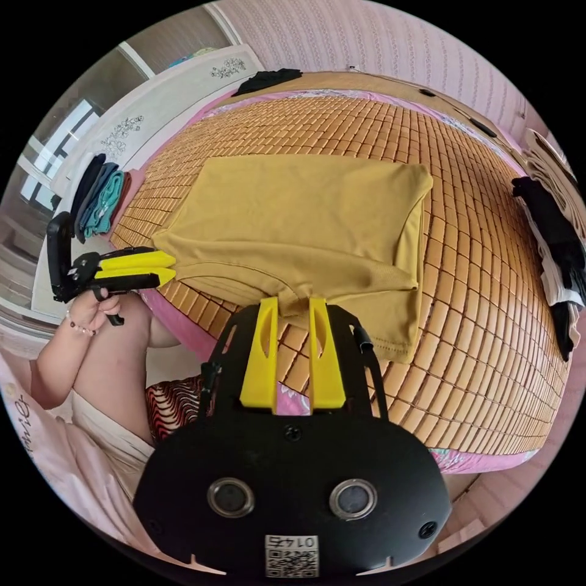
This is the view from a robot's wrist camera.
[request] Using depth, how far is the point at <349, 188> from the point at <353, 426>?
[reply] Looks like 0.250 meters.
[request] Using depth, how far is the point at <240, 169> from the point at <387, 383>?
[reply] Looks like 0.391 meters.
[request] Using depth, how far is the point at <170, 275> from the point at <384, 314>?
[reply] Looks like 0.275 meters.
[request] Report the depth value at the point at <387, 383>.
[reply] Around 0.144 meters.
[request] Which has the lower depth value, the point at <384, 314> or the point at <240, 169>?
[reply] The point at <384, 314> is closer.
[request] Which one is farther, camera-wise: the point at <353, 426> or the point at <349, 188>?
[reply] The point at <349, 188> lies farther out.
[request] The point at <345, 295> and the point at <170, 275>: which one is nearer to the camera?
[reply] The point at <345, 295> is closer to the camera.
